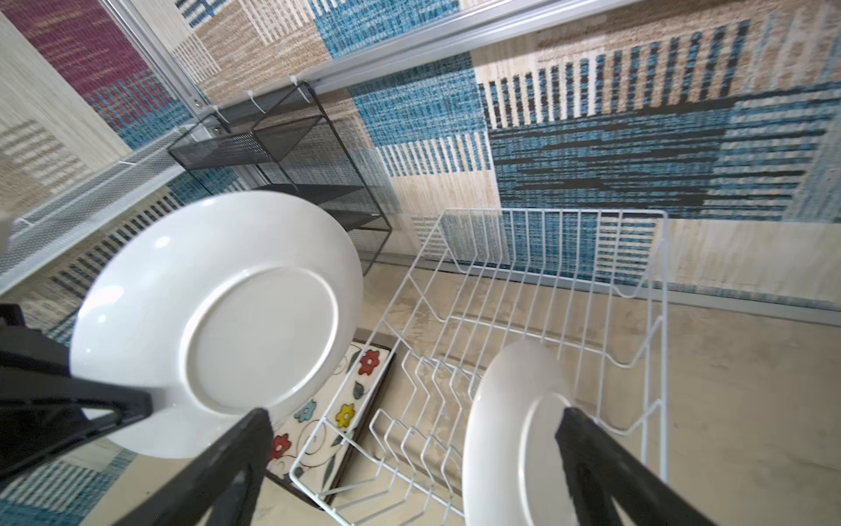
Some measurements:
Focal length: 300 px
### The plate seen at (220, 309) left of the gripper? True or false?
True

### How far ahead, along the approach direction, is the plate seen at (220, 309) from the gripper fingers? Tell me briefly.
About 0.100 m.

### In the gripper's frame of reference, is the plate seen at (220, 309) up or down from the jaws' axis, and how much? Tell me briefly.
Move the gripper 0.028 m down.

